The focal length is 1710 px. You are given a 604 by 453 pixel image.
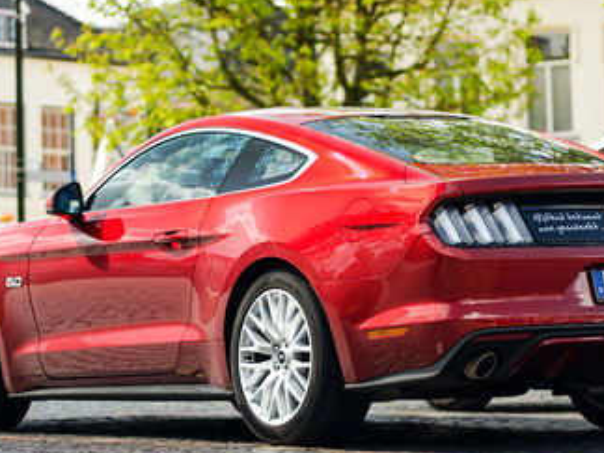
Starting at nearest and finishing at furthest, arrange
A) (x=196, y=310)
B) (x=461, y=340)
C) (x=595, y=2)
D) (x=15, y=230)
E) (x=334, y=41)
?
(x=461, y=340)
(x=196, y=310)
(x=15, y=230)
(x=334, y=41)
(x=595, y=2)

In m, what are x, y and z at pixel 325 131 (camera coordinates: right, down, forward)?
(0.10, -0.43, 7.70)

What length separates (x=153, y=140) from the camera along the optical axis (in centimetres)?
873

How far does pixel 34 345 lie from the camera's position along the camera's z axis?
8.93 meters

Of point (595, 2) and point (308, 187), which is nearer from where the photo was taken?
point (308, 187)

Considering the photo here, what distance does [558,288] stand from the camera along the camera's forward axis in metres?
6.78

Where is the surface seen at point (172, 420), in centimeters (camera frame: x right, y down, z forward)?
(-77, 115, 1018)

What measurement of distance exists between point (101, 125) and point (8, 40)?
29.8m

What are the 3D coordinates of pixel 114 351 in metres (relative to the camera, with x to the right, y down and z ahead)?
(-0.91, 0.61, 8.34)

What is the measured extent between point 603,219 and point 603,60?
90.8 feet

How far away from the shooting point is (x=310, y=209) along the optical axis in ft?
23.6

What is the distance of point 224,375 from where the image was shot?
7.68 m

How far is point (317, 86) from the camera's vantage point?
2417 cm

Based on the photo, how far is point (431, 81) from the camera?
26675mm

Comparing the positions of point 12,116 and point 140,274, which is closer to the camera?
point 140,274

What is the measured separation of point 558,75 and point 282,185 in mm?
27824

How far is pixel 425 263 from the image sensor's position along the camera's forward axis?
21.9ft

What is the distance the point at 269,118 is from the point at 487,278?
71.2 inches

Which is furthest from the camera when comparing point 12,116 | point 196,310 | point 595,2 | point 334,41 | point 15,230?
point 12,116

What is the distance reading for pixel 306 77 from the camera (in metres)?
24.2

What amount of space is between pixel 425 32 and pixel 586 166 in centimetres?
2055

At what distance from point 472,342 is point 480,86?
65.9 feet

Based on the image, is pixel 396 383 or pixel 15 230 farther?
pixel 15 230
